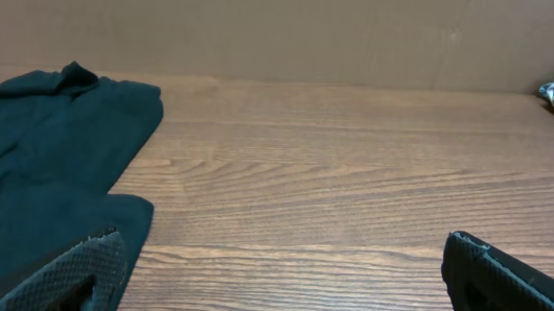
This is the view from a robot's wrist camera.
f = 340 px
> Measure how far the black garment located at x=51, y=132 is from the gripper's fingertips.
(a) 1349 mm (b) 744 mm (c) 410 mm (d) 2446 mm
c
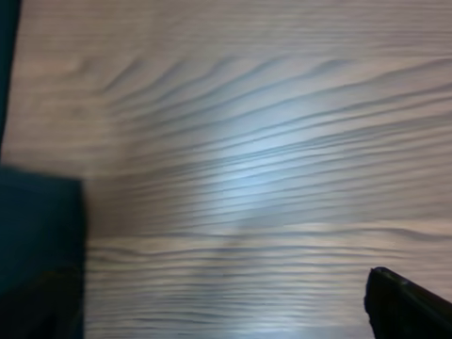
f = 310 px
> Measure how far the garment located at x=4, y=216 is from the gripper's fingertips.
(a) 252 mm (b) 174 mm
b
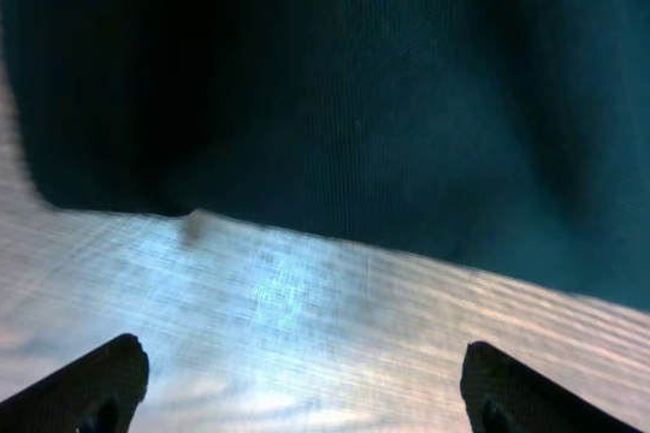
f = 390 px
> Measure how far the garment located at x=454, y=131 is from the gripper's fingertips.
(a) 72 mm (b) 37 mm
a
